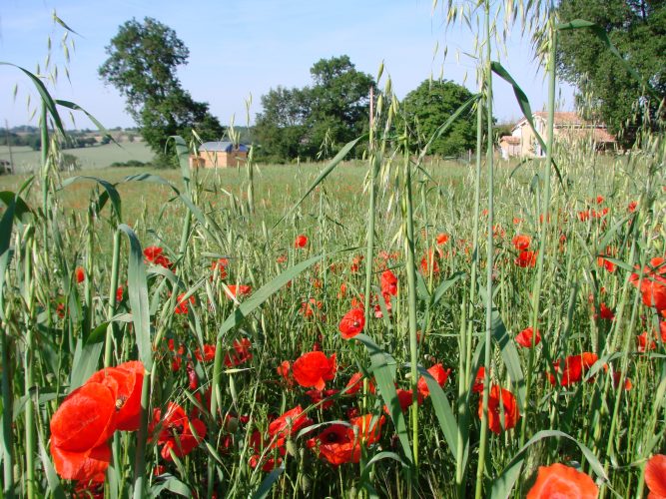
1. Teleop here, how wide is the red poppy flower at <124, 391> so I can set the jaws? Answer in cm. Use a full sentence.
The real-world width of the red poppy flower at <124, 391> is close to 6.3 cm.
2. Can I get the width of the green leaf at <139, 297>? Answer in cm. Use a full sentence.
The green leaf at <139, 297> measures 1.6 cm across.
3. What's the distance to the red poppy flower at <124, 391> from the camera position? Answer in cm. Use a full sentence.
The z-distance from the camera to the red poppy flower at <124, 391> is 72.3 cm.
4. Farther one, the green stem at <543, 221> or the green leaf at <139, 297>? Use a full sentence.
Of the green stem at <543, 221> and the green leaf at <139, 297>, the one with the larger depth is the green stem.
5. What's the 3D distance the green stem at <543, 221> to the red poppy flower at <124, 391>? Answer in cm. Use a full sentence.
The actual distance between the green stem at <543, 221> and the red poppy flower at <124, 391> is close to 48.2 cm.
